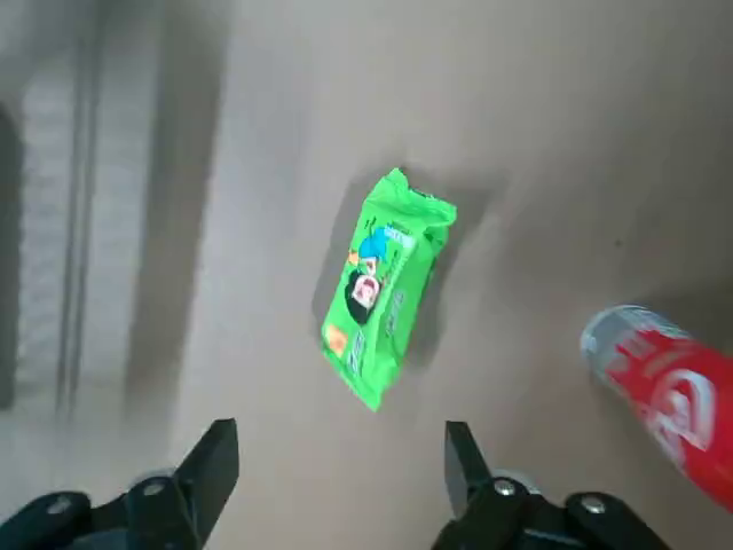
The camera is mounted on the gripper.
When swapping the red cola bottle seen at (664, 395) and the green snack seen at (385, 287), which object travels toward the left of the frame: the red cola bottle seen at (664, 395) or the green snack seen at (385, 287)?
the red cola bottle
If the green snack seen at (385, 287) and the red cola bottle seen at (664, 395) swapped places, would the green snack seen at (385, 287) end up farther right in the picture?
yes
